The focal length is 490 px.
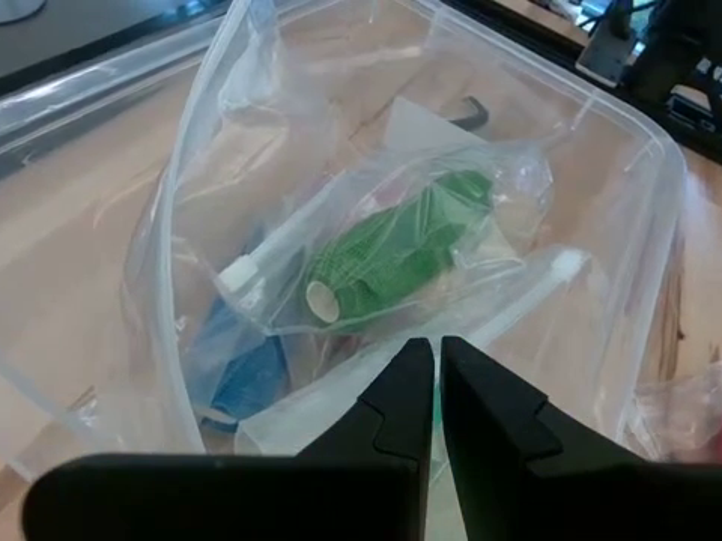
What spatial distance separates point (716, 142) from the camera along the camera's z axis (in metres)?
0.527

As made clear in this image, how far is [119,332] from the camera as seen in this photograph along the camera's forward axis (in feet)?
0.882

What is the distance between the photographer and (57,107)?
1.174 feet

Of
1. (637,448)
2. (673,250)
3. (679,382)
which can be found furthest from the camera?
(673,250)

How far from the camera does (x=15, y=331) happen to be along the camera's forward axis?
258 millimetres

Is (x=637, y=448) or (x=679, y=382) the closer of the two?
(x=637, y=448)

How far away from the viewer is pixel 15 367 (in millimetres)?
247

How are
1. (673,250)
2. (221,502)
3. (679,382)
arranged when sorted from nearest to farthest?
(221,502) → (679,382) → (673,250)

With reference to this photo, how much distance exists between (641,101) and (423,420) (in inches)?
23.77

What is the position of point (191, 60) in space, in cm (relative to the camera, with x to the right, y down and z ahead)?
(-14.6, -18.1, 42.4)

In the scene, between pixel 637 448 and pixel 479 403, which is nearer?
pixel 479 403

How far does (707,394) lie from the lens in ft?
1.092

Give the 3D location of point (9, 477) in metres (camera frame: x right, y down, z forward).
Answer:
(-0.157, 0.093, 0.219)

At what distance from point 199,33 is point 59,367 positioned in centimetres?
32.1

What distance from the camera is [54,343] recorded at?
0.848 ft

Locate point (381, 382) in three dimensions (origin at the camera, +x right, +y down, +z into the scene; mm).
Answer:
(3, 18, 79)

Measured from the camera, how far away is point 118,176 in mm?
337

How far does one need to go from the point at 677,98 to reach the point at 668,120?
4.8 cm

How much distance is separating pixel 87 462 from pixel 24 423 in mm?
247

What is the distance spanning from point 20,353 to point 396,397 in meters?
0.254

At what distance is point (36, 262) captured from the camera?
0.284 m

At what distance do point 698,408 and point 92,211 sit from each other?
0.426 metres

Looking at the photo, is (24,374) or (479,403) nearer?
(479,403)
